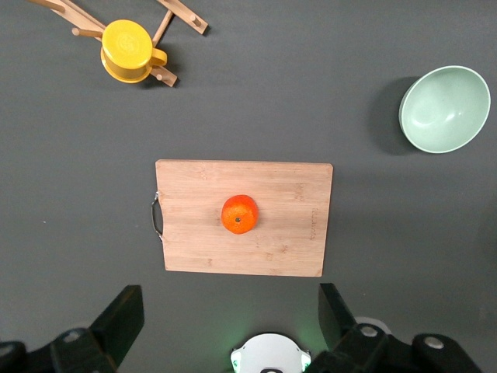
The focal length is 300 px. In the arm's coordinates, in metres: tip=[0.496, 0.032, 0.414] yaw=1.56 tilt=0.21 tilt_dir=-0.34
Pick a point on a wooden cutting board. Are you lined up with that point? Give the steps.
Wooden cutting board: pixel (287, 221)
Going straight down, the gripper lands at: (259, 159)
Gap right in the picture ~ 0.053 m
Gap up in the picture ~ -0.122 m
Picture right, in the arm's axes = (cos(yaw), sin(yaw)) = (cos(1.56), sin(1.56)) = (0.011, 1.000)
Picture up, in the arm's axes = (-sin(yaw), cos(yaw)) = (-1.000, 0.011)
Move = gap right * picture right + gap up * picture up = 0.053 * (0.011, 1.000) + (-0.122) * (-1.000, 0.011) = (0.123, 0.052) m
Target = tip + move = (0.496, 0.032) + (0.123, 0.052) = (0.619, 0.084) m
Length of the move = sqrt(0.123**2 + 0.052**2) = 0.134 m
Lined up (within 0.02 m)? 0.134 >= 0.02, so no
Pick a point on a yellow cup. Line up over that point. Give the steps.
Yellow cup: pixel (130, 50)
Going straight down, the gripper lands at: (259, 159)
Gap right in the picture ~ -0.175 m
Gap up in the picture ~ 0.179 m
Picture right, in the arm's axes = (cos(yaw), sin(yaw)) = (cos(1.56), sin(1.56)) = (0.011, 1.000)
Picture up, in the arm's axes = (-sin(yaw), cos(yaw)) = (-1.000, 0.011)
Move = gap right * picture right + gap up * picture up = -0.175 * (0.011, 1.000) + 0.179 * (-1.000, 0.011) = (-0.181, -0.173) m
Target = tip + move = (0.496, 0.032) + (-0.181, -0.173) = (0.315, -0.141) m
Length of the move = sqrt((-0.181)**2 + (-0.173)**2) = 0.250 m
Already lined up (within 0.02 m)? 0.250 >= 0.02, so no
